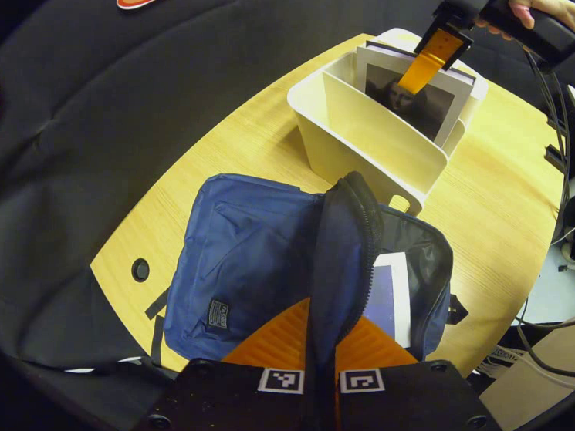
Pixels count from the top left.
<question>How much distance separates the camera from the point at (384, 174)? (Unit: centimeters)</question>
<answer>Estimated at 27.1 centimeters.</answer>
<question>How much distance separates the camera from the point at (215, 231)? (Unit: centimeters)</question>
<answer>Estimated at 34.9 centimeters.</answer>
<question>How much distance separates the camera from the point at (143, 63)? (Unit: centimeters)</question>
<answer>Estimated at 25.1 centimeters.</answer>
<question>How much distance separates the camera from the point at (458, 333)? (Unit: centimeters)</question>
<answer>Estimated at 28.9 centimeters.</answer>
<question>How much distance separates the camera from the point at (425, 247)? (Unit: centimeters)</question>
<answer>Estimated at 30.8 centimeters.</answer>
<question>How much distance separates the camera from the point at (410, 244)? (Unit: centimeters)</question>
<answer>Estimated at 31.6 centimeters.</answer>
